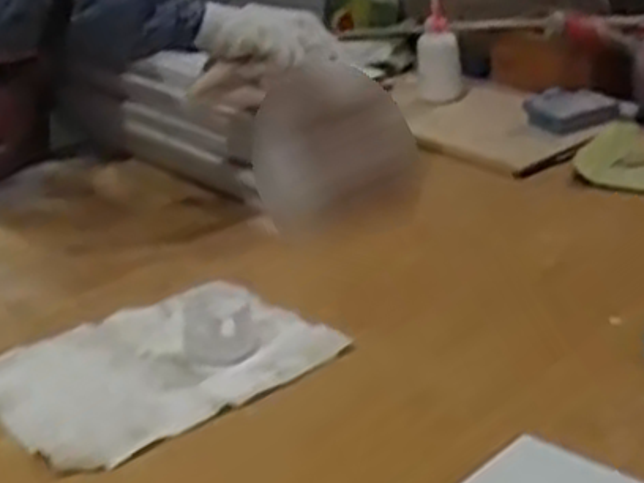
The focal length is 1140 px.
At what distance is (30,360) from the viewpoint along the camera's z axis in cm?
101.6

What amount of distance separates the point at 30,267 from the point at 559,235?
55.0cm

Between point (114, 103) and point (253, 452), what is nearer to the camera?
point (253, 452)

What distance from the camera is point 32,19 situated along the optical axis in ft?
3.66

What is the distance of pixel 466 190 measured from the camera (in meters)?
1.27

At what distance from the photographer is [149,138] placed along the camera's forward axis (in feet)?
4.67

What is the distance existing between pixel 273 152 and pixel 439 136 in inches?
10.39

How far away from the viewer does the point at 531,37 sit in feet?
5.05

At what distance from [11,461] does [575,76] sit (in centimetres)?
96.8

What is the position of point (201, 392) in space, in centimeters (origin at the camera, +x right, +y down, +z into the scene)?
(-10.0, 12.5, 96.9)

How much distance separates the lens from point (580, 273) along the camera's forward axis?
1.11 meters

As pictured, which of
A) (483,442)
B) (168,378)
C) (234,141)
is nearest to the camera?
(483,442)

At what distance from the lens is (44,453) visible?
0.90 meters

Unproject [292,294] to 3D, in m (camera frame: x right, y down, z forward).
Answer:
(-0.028, 0.050, 1.102)

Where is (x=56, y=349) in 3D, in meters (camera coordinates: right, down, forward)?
(-0.234, 0.095, 1.033)

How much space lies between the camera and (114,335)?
1.07 metres

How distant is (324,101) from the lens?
120.5 centimetres

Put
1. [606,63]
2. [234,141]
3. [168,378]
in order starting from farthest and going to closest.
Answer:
1. [606,63]
2. [234,141]
3. [168,378]

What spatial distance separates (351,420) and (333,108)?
0.40m

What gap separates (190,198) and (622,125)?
55.4cm

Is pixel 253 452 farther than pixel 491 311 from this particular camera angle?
No

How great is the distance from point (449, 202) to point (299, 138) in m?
0.18
